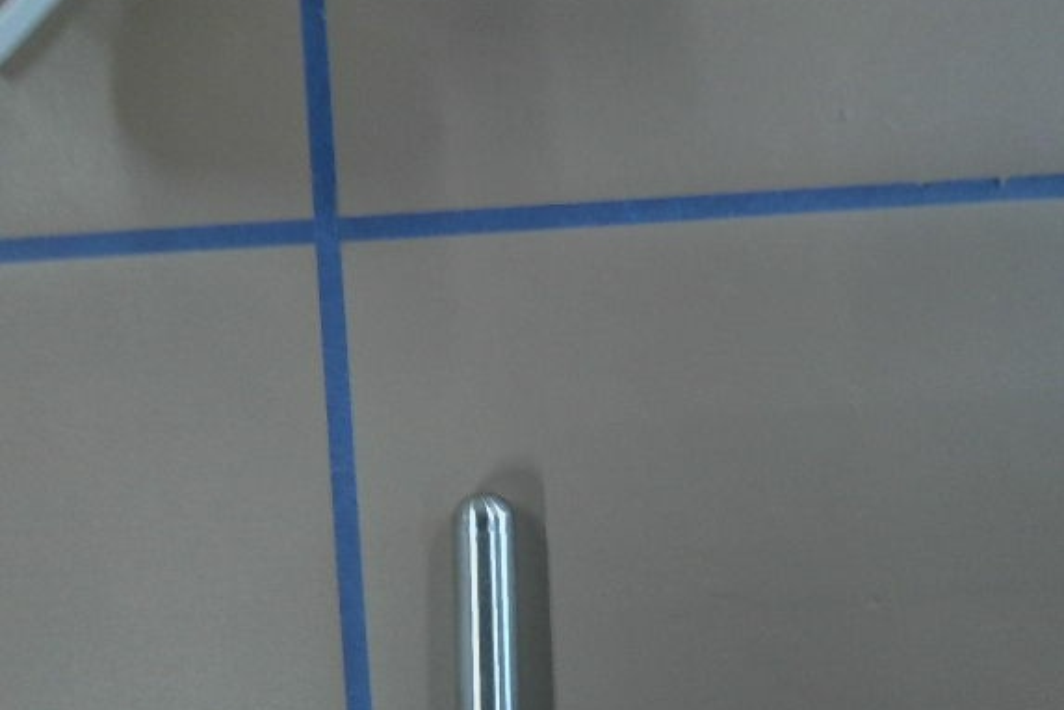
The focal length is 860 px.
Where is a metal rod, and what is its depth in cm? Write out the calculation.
Pixel: (489, 686)
Endpoints: (458, 672), (514, 671)
Span in the image = √((514 - 458)² + (672 - 671)²) = 56 px
Actual span ≈ 2.2 cm
Distance from the camera = focal length · actual span / span in the image = 860 · 2.2 / 56 = 33.8 cm
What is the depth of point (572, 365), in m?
0.340
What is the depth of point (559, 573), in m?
0.338
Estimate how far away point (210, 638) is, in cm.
33.7
